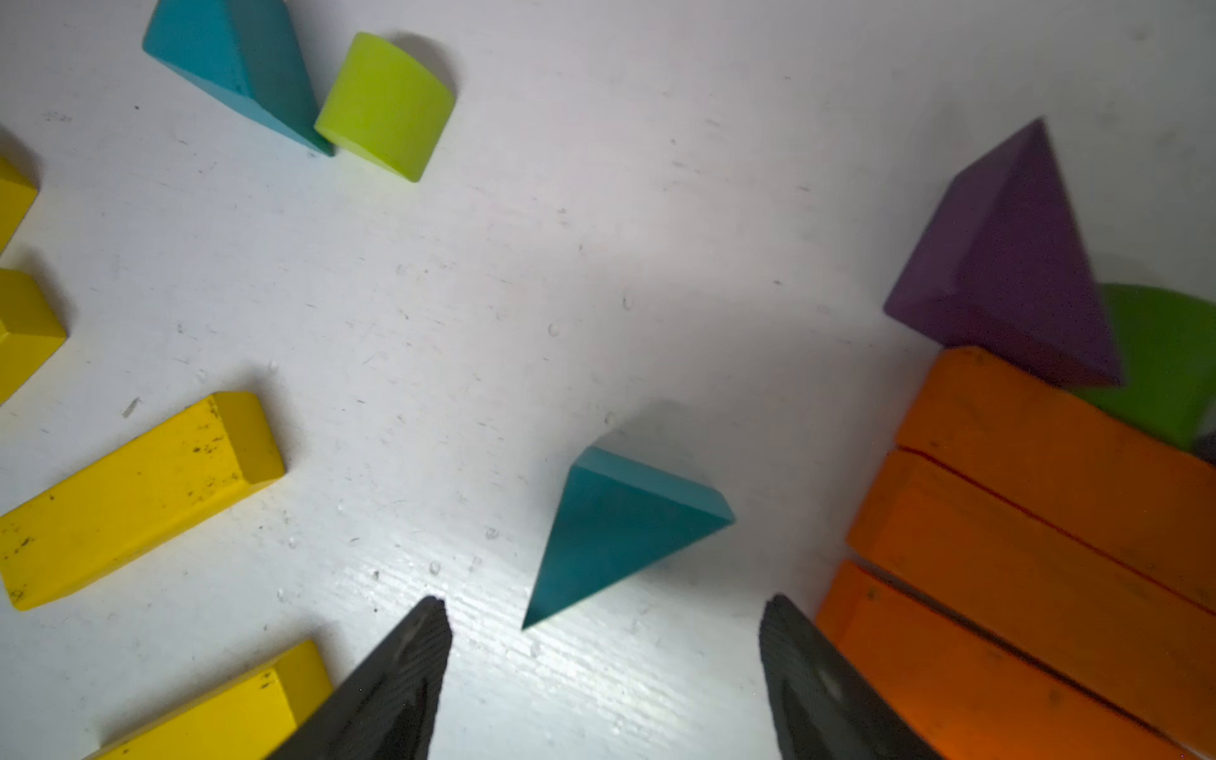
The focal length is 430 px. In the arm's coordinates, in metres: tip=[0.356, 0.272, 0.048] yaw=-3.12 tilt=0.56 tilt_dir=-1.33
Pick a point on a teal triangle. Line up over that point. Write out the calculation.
Teal triangle: pixel (635, 513)
Where the gripper would land: (611, 604)
Gap right in the image ≈ 0.005 m
Gap up in the image ≈ 0.021 m
Image right, in the arm's axes = (cos(yaw), sin(yaw)) = (cos(-3.12), sin(-3.12)) = (-1.000, -0.022)
Image up, in the arm's axes = (-sin(yaw), cos(yaw)) = (0.022, -1.000)
Move = gap right * image right + gap up * image up = 0.005 * (-1.000, -0.022) + 0.021 * (0.022, -1.000) = (-0.005, -0.021) m
Target = tip + move = (0.356, 0.272) + (-0.005, -0.021) = (0.351, 0.251) m
Length of the move = sqrt((-0.005)^2 + (-0.021)^2) = 0.022 m
Lined up before the move (within 0.02 m)? 0.022 >= 0.02, so no
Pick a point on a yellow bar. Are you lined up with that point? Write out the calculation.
Yellow bar: pixel (204, 460)
Where the gripper would land: (611, 604)
Gap right in the image ≈ -0.125 m
Gap up in the image ≈ 0.030 m
Image right, in the arm's axes = (cos(yaw), sin(yaw)) = (cos(-3.12), sin(-3.12)) = (-1.000, -0.022)
Image up, in the arm's axes = (-sin(yaw), cos(yaw)) = (0.022, -1.000)
Move = gap right * image right + gap up * image up = -0.125 * (-1.000, -0.022) + 0.030 * (0.022, -1.000) = (0.126, -0.027) m
Target = tip + move = (0.356, 0.272) + (0.126, -0.027) = (0.482, 0.245) m
Length of the move = sqrt(0.126^2 + (-0.027)^2) = 0.129 m
Lined up (within 0.02 m)? 0.129 >= 0.02, so no
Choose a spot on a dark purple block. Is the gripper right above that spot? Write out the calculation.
Dark purple block: pixel (994, 286)
Where the gripper would land: (611, 604)
Gap right in the image ≈ 0.089 m
Gap up in the image ≈ 0.071 m
Image right, in the arm's axes = (cos(yaw), sin(yaw)) = (cos(-3.12), sin(-3.12)) = (-1.000, -0.022)
Image up, in the arm's axes = (-sin(yaw), cos(yaw)) = (0.022, -1.000)
Move = gap right * image right + gap up * image up = 0.089 * (-1.000, -0.022) + 0.071 * (0.022, -1.000) = (-0.087, -0.073) m
Target = tip + move = (0.356, 0.272) + (-0.087, -0.073) = (0.269, 0.199) m
Length of the move = sqrt((-0.087)^2 + (-0.073)^2) = 0.114 m
Lined up (within 0.02 m)? 0.114 >= 0.02, so no
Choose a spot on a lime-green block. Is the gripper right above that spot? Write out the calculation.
Lime-green block: pixel (386, 112)
Where the gripper would land: (611, 604)
Gap right in the image ≈ -0.068 m
Gap up in the image ≈ 0.126 m
Image right, in the arm's axes = (cos(yaw), sin(yaw)) = (cos(-3.12), sin(-3.12)) = (-1.000, -0.022)
Image up, in the arm's axes = (-sin(yaw), cos(yaw)) = (0.022, -1.000)
Move = gap right * image right + gap up * image up = -0.068 * (-1.000, -0.022) + 0.126 * (0.022, -1.000) = (0.071, -0.125) m
Target = tip + move = (0.356, 0.272) + (0.071, -0.125) = (0.427, 0.147) m
Length of the move = sqrt(0.071^2 + (-0.125)^2) = 0.144 m
Lined up (within 0.02 m)? 0.144 >= 0.02, so no
